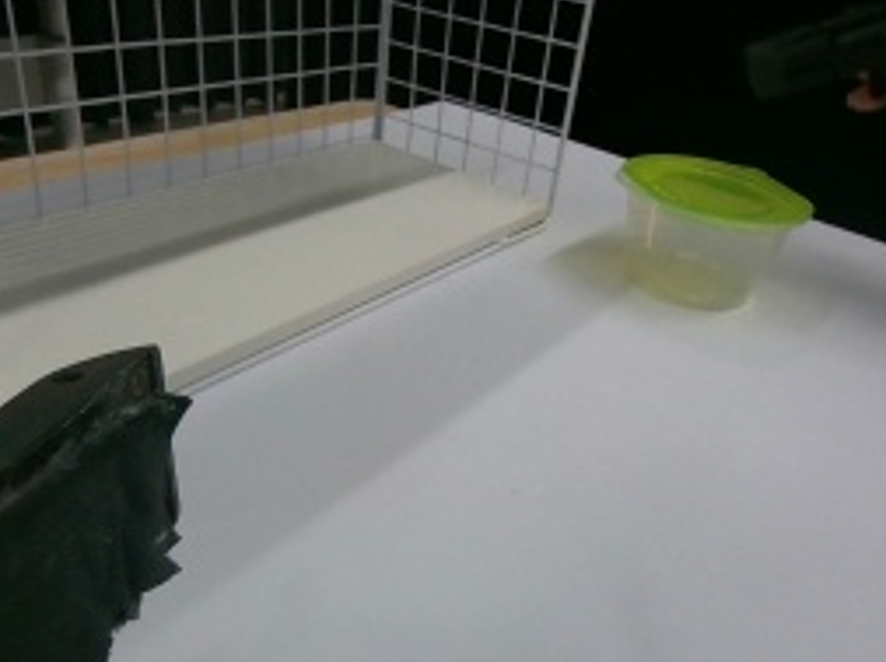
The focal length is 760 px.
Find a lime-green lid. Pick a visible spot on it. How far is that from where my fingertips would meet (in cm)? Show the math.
Where the fingertips would meet: pixel (534, 404), depth ≈ 11.4 cm
Lime-green lid: pixel (719, 190), depth ≈ 45.9 cm
Ahead = object depth - fingertip depth = 45.9 - 11.4 = 34.5 cm
Right of the fingertips ≈ 14.2 cm
Down from the fingertips ≈ -10.6 cm
Total distance = √(ahead² + right² + down²) = √(34.5² + 14.2² + (-10.6)²) = 38.8 cm
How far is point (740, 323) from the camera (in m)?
0.429
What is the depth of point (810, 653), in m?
0.238
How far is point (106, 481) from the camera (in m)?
0.072
